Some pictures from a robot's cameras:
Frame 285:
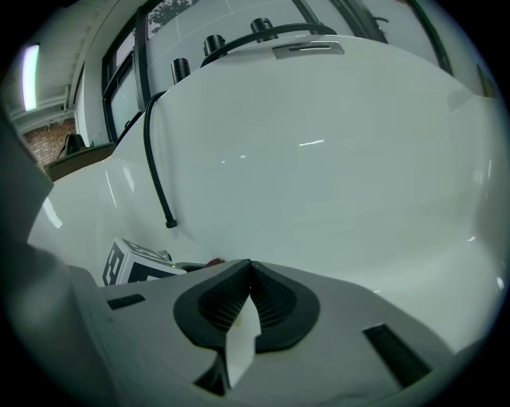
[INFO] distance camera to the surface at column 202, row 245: 238 mm
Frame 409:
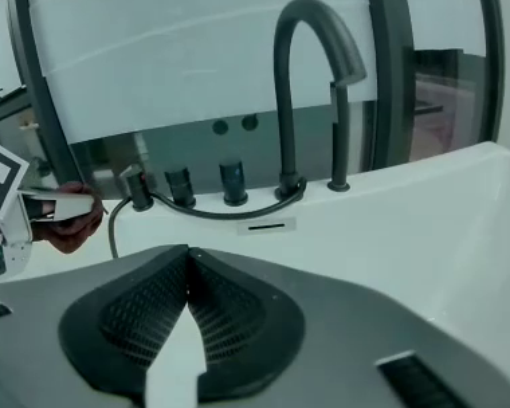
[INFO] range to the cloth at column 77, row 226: 216 mm
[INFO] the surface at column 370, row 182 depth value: 384 mm
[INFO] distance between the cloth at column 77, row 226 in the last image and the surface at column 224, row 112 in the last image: 658 mm
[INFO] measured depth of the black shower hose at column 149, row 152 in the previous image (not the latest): 182 mm
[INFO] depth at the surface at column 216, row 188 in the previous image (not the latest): 187 mm
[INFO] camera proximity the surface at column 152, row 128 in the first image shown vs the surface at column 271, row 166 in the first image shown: The surface at column 271, row 166 in the first image shown
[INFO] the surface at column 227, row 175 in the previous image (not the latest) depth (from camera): 176 mm
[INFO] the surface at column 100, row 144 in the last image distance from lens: 747 mm
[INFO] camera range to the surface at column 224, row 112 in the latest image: 721 mm
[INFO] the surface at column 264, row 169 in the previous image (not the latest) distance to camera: 160 mm
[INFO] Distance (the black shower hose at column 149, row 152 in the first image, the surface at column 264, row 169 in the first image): 232 mm
